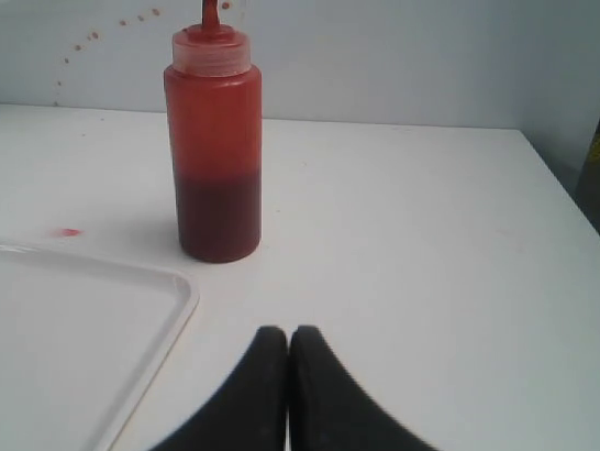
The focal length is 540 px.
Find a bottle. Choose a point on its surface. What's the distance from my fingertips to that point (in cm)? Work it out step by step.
Where the fingertips would meet: pixel (286, 394), depth: about 12.0 cm
Bottle: pixel (210, 81), depth: about 36.9 cm
Forward = object depth - fingertip depth = 36.9 - 12.0 = 24.9 cm
Right of the fingertips: about -4.8 cm
Down from the fingertips: about -14.2 cm
Straight-line distance = sqrt(forward^2 + right^2 + down^2) = sqrt(24.9^2 + (-4.8)^2 + (-14.2)^2) = 29.1 cm
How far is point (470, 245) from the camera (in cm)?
48.4
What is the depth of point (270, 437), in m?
0.073
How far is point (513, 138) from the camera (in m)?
0.691
